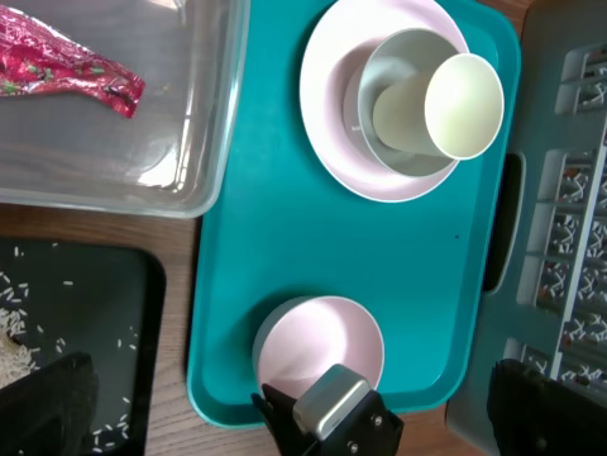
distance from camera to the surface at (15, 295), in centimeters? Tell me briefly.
Around 28.6 cm.
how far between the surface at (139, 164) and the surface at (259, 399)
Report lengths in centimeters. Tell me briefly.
~20.3 cm
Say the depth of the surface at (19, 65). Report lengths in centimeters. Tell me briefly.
Roughly 24.5 cm from the viewpoint.
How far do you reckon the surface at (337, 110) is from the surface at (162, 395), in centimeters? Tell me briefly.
Somewhere around 28.5 cm.
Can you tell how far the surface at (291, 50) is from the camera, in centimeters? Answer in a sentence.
It's roughly 34.4 cm from the lens.
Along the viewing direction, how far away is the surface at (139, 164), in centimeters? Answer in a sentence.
The surface at (139, 164) sits about 30.8 cm away.
